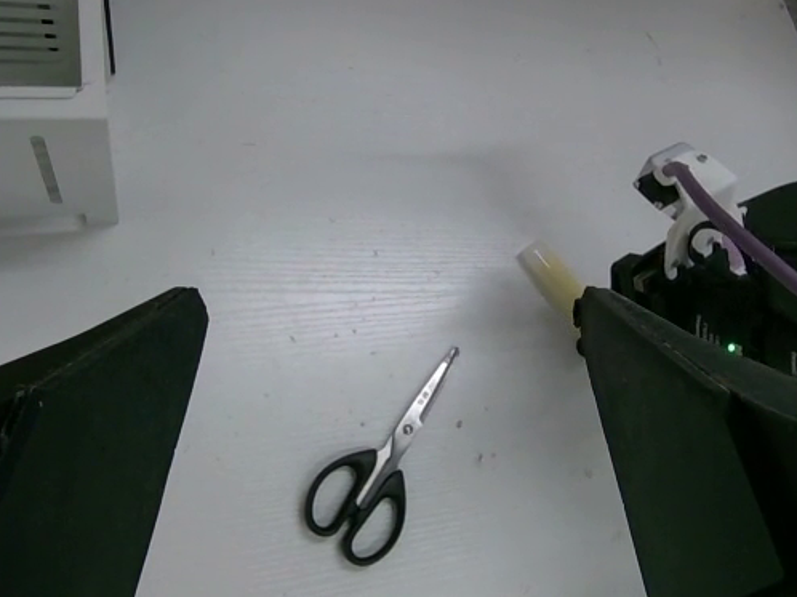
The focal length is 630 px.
Would the gripper still be short of the scissors after advancing 10 cm in the direction it points? (yes/no)
no
What is the Euclidean distance from the gripper fingertips to the white slatted organizer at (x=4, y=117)? In centimeters, please.
23.2 cm
Where is the scissors left-right relative to the gripper fingers, and how far? In centimeters, please.
left by 2.1 cm
